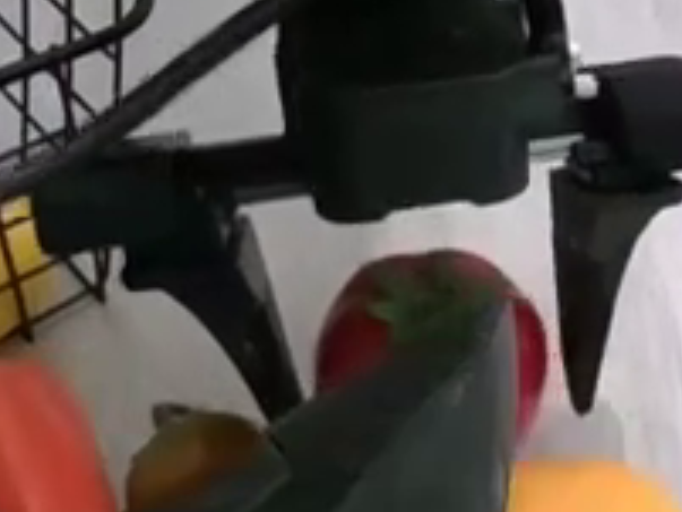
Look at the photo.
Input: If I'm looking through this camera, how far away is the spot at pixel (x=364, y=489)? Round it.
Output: 0.07 metres
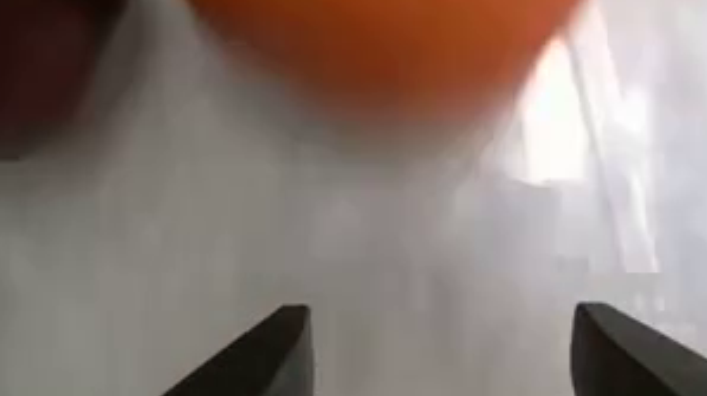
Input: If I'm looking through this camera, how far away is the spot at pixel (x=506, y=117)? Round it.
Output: 0.16 metres
